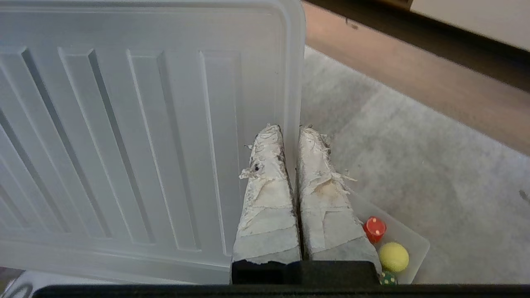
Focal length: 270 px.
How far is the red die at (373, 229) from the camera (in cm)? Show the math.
Actual span ≈ 5.0 cm
Opposite edges: (365, 223), (382, 236)
Span in pixels = sqrt((382 - 365)^2 + (236 - 223)^2) = 21 px
Distance from the camera = focal length * actual span / span in pixels = 270 * 5.0 / 21 = 64.3 cm
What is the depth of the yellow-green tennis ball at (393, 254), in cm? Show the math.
Actual span ≈ 6.6 cm
Opposite edges: (393, 242), (393, 271)
Span in pixels = 271 - 242 = 29 px
Distance from the camera = focal length * actual span / span in pixels = 270 * 6.6 / 29 = 61.4 cm
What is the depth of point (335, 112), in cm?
95.3
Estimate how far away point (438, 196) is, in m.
0.768
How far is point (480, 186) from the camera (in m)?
0.788
